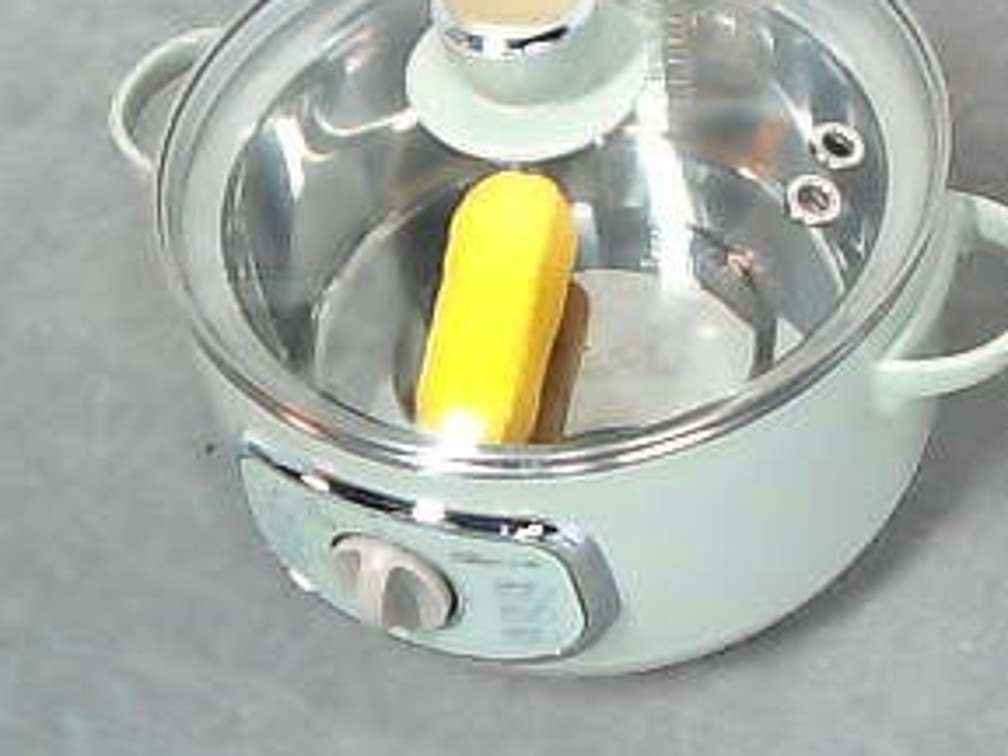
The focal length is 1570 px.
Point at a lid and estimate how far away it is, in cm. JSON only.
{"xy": [327, 169], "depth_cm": 53.5}
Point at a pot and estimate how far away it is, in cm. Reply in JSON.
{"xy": [456, 71], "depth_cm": 44.7}
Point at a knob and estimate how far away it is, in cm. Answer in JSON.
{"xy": [397, 582], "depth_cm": 45.4}
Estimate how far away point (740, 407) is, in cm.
42.8
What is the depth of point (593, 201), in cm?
56.5
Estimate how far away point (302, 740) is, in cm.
53.3
